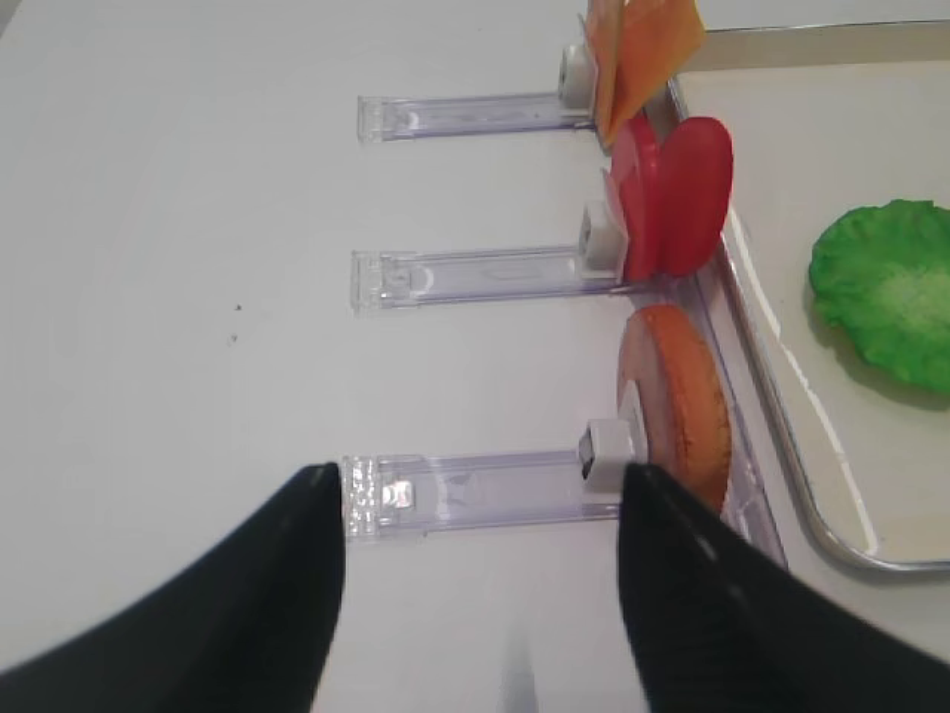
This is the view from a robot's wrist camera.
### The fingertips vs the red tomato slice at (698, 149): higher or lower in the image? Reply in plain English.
In the image, the fingertips appear lower than the red tomato slice at (698, 149).

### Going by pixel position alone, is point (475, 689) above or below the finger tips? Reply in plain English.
Point (475, 689) appears below the finger tips in the picture.

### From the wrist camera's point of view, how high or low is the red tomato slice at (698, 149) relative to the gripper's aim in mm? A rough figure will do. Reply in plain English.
Shift 24 mm up to line up.

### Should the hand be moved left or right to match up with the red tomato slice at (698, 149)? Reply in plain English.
The red tomato slice at (698, 149)? right.

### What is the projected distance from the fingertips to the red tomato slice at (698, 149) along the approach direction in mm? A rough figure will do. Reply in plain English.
Looks like 226 mm.

